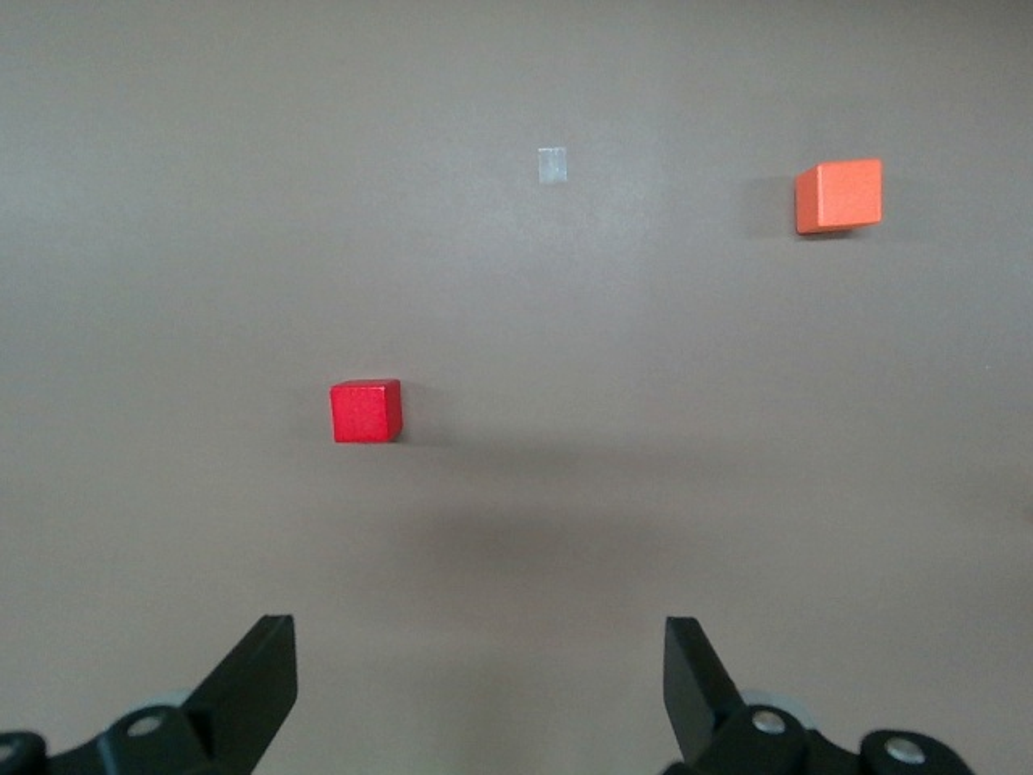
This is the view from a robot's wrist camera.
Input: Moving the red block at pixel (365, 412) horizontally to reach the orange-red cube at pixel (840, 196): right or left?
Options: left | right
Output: right
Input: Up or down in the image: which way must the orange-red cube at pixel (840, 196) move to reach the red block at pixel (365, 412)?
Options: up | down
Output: down
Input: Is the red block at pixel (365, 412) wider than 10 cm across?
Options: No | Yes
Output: No
